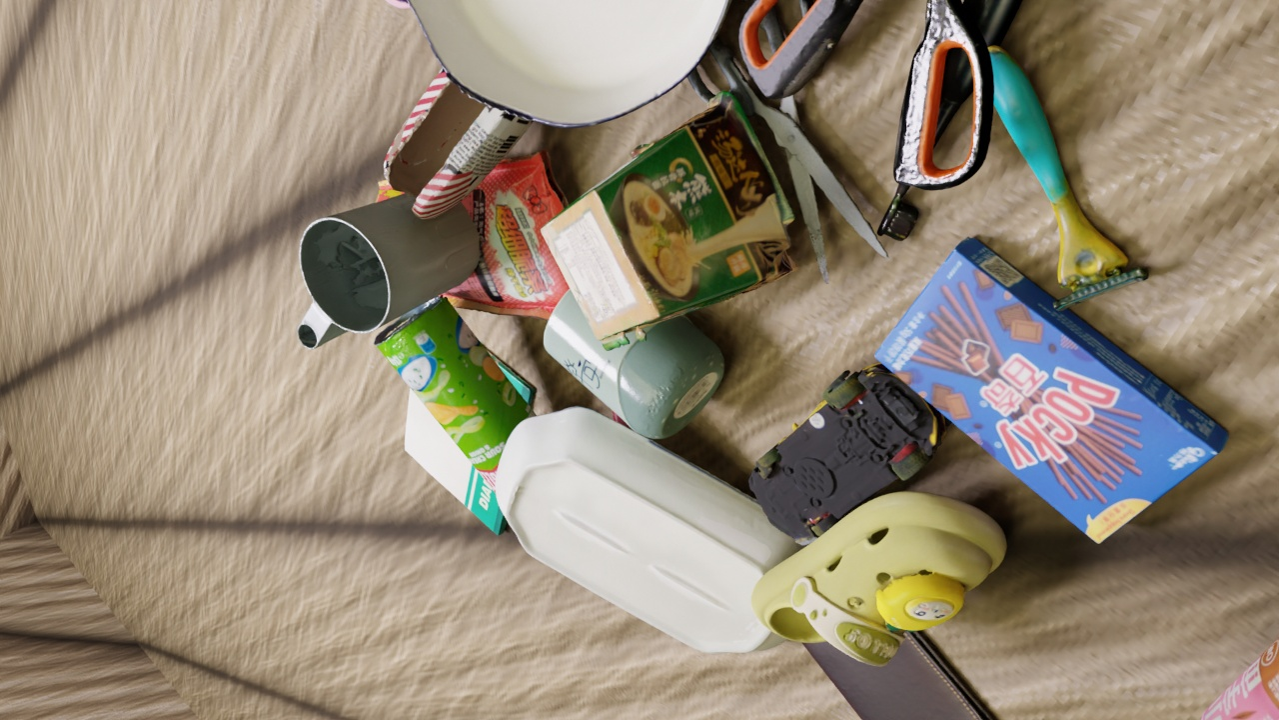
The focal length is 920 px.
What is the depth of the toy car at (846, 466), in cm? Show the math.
Endpoints: (911, 388), (777, 528)
Actual size ≈ 12.3 cm
Apparent size = √((911 − 777)² + (528 − 388)²) = 194 px
Depth = focal length × actual size / apparent size = 920 × 12.3 / 194 = 58.3 cm
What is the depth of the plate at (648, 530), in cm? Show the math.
Endpoints: (496, 480), (782, 640)
Actual size ≈ 24.7 cm
Apparent size = √((782 − 496)² + (640 − 480)²) = 328 px
Depth = focal length × actual size / apparent size = 920 × 24.7 / 328 = 69.3 cm
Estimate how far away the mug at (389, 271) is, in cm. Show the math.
Endpoints: (306, 286), (478, 235)
Actual size ≈ 13.3 cm
Apparent size = √((478 − 306)² + (286 − 235)²) = 179 px
Depth = focal length × actual size / apparent size = 920 × 13.3 / 179 = 68.4 cm
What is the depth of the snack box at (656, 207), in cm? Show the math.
Endpoints: (564, 280), (775, 176)
Actual size ≈ 14.1 cm
Apparent size = √((775 − 564)² + (280 − 176)²) = 235 px
Depth = focal length × actual size / apparent size = 920 × 14.1 / 235 = 55.2 cm
